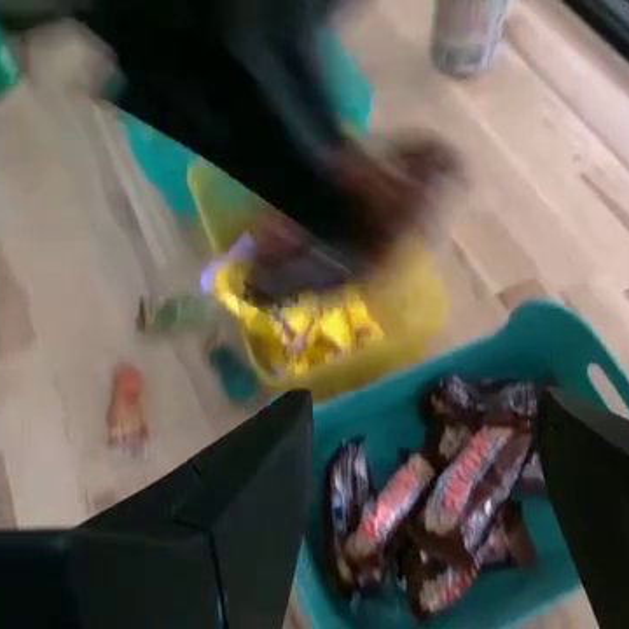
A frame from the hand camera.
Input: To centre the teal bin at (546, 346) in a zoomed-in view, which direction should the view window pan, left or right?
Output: Right
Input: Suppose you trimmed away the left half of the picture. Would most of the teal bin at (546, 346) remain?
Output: Yes
